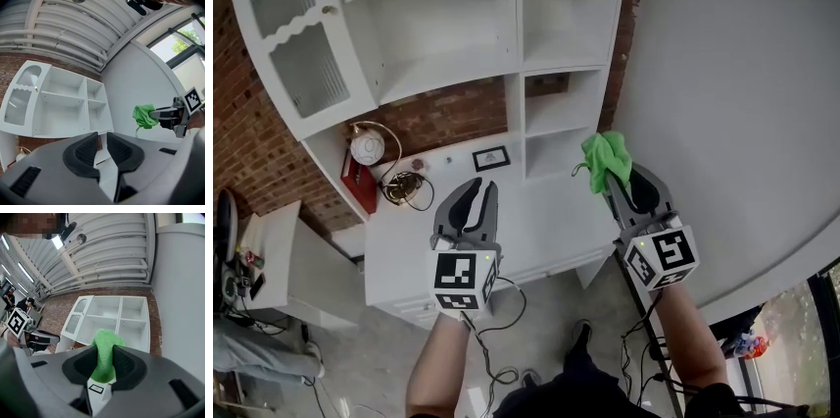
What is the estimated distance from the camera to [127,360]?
6.1cm

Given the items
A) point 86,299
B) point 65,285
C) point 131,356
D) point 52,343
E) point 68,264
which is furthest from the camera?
point 65,285

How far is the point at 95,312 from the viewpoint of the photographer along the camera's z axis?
98.3 cm

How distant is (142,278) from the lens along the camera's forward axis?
0.98m

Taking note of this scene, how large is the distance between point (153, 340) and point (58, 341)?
3.201 feet

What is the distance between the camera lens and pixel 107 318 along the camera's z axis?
2.202ft

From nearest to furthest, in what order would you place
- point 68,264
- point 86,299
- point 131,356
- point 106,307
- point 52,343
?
point 131,356 → point 52,343 → point 86,299 → point 106,307 → point 68,264

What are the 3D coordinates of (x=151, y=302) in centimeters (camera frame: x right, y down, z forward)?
(87.2, -23.6, 89.0)

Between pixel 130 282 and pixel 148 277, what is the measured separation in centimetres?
41.2

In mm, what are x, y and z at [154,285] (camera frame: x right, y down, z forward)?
(1061, -633, 934)

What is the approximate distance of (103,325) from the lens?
0.88 m

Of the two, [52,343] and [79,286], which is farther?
[79,286]

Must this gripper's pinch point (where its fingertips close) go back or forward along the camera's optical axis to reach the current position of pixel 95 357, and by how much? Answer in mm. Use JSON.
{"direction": "back", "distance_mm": 21}

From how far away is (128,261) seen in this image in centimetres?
101.8

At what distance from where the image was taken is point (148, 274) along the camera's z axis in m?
0.82

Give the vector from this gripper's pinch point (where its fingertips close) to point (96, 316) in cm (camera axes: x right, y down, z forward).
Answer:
(-6.6, -4.6, 59.2)

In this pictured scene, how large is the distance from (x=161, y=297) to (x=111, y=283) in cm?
107.2

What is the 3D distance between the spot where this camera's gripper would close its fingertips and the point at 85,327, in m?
0.70

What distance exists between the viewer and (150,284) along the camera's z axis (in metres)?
1.08

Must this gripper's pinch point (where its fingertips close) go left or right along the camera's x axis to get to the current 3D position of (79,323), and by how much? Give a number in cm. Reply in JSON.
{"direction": "left", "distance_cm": 26.9}

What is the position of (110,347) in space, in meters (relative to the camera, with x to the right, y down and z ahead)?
(0.013, 0.054, 0.094)

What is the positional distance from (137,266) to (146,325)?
3.293 feet

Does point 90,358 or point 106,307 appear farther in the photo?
point 106,307

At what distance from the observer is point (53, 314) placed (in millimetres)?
1658

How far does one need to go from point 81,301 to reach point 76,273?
1.35 metres

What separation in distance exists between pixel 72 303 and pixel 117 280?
4.265 feet

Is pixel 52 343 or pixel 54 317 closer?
pixel 52 343
